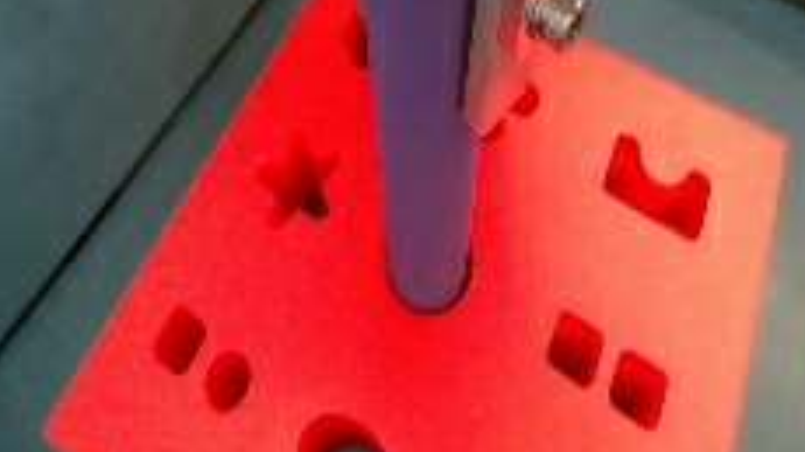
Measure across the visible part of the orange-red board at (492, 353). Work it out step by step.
Physical size ≈ 23.3 cm
Edges: (169, 229), (734, 447)
Size in the image = √((734 − 169)² + (447 − 229)²) = 606 px
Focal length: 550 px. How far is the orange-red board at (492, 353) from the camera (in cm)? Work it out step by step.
Depth = focal length × physical size ÷ size in the image = 550 × 23.3 ÷ 606 = 21.1 cm
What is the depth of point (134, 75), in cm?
30.7
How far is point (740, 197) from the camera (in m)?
0.23
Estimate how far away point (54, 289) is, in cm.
28.7
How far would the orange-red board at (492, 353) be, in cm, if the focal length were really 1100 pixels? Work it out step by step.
Depth = focal length × physical size ÷ size in the image = 1100 × 23.3 ÷ 606 = 42.3 cm
